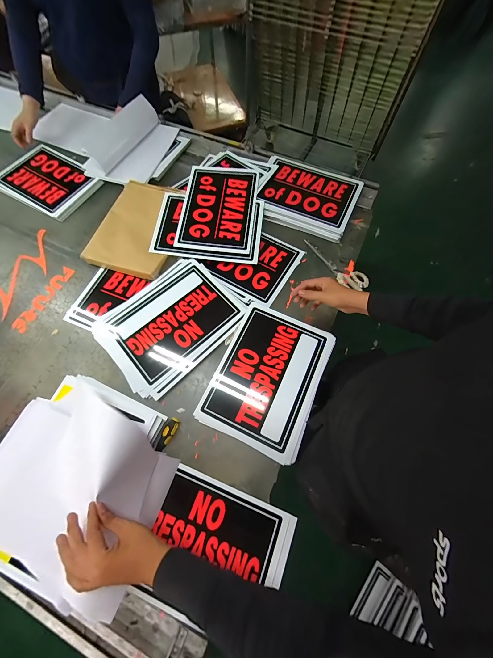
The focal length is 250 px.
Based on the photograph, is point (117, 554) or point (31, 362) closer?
point (117, 554)

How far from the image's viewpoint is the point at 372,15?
1363 millimetres

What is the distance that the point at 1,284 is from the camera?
0.811 metres

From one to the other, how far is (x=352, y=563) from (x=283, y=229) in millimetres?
913

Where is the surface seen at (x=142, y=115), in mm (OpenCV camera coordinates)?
(-464, -953, 1097)

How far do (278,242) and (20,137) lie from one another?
116.4cm

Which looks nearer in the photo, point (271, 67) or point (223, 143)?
point (223, 143)

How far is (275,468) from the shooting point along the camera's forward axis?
602mm

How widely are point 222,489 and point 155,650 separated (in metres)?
0.295

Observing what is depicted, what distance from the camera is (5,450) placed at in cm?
56.3

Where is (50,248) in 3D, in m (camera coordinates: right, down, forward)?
(-0.698, -0.287, 0.874)

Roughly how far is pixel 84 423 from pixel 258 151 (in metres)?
1.115

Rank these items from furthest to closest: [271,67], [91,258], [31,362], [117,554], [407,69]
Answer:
[271,67], [407,69], [91,258], [31,362], [117,554]

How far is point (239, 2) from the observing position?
1662 millimetres

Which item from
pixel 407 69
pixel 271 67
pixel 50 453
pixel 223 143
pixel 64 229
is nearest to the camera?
pixel 50 453

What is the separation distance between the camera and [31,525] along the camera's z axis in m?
0.493

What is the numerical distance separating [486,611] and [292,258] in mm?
788

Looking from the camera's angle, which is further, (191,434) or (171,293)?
(171,293)

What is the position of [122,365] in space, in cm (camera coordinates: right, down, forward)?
(-34.4, 10.3, 68.3)

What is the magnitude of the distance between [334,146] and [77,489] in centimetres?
265.6

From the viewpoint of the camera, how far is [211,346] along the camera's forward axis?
707 millimetres

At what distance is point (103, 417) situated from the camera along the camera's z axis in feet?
1.856

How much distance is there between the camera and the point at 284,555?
509mm
